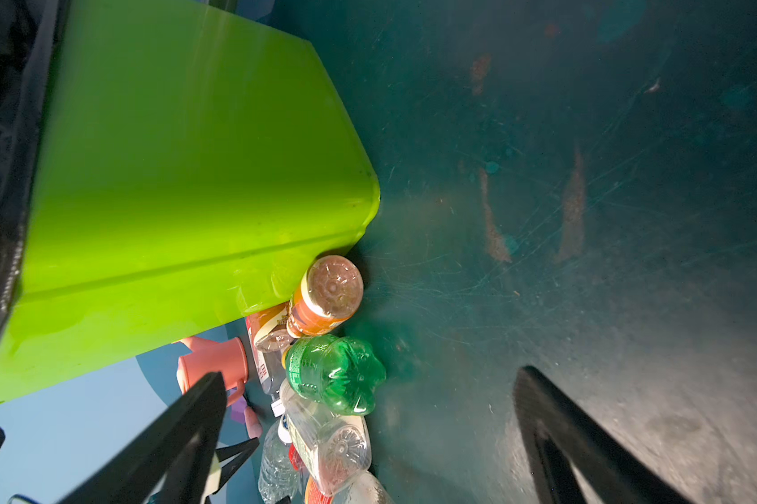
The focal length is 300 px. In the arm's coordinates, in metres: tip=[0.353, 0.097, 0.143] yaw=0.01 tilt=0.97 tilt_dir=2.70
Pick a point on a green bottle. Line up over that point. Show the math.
Green bottle: pixel (332, 373)
Going straight down, the gripper lands at: (538, 291)
Offset right in the picture ≈ -0.143 m
Offset up in the picture ≈ -0.098 m
Picture right, in the arm's axes = (cos(yaw), sin(yaw)) = (cos(0.01), sin(0.01)) = (1.000, 0.010)
Picture up, in the arm's axes = (-sin(yaw), cos(yaw)) = (-0.010, 1.000)
Move = offset right × picture right + offset up × picture up = -0.143 × (1.000, 0.010) + (-0.098) × (-0.010, 1.000) = (-0.142, -0.099) m
Goal = tip + move = (0.353, 0.097) + (-0.142, -0.099) = (0.211, -0.002) m
Length of the move = √((-0.142)² + (-0.099)²) = 0.173 m
Lined up before the move (within 0.02 m)? 0.173 ≥ 0.02, so no
